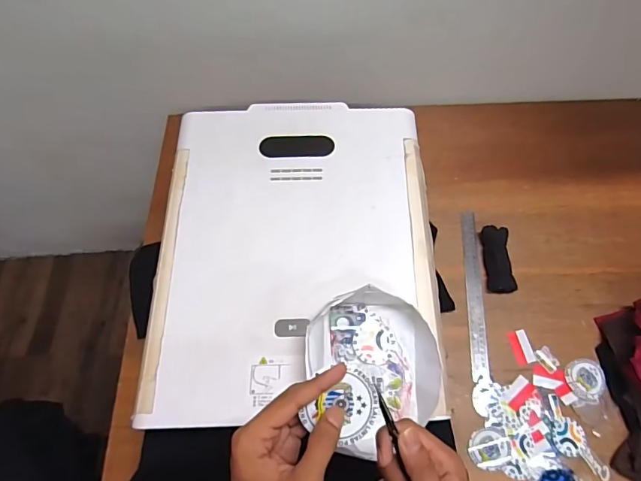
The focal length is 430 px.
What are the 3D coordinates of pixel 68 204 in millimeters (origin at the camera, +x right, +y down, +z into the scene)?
(-990, -141, 1732)

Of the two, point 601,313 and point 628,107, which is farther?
point 628,107

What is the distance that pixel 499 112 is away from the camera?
95.6 cm

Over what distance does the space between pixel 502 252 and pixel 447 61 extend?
600 millimetres

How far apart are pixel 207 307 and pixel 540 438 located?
0.551 m

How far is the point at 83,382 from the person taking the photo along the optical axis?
1544mm

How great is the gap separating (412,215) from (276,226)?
0.207 metres

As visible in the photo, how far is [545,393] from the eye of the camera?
0.687 m

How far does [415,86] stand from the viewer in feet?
3.945

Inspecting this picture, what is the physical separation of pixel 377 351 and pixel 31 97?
64.30 inches

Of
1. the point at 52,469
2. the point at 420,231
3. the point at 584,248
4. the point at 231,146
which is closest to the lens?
the point at 420,231

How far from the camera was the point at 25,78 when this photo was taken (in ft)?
5.096

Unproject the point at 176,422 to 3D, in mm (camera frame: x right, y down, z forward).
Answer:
(-182, 230, 551)

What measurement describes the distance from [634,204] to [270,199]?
719 millimetres

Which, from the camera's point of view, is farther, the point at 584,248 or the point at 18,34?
the point at 18,34

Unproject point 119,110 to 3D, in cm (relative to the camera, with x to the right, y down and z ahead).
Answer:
(-82.0, -53.5, 179.6)

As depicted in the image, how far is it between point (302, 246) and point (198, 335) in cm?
18.9

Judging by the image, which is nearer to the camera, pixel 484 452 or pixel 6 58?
pixel 484 452

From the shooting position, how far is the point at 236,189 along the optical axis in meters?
0.679

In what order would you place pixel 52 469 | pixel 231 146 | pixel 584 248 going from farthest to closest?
pixel 52 469 → pixel 584 248 → pixel 231 146

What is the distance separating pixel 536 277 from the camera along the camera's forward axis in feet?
2.514

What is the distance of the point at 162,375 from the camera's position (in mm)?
569

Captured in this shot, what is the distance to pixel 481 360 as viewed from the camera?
0.709 meters
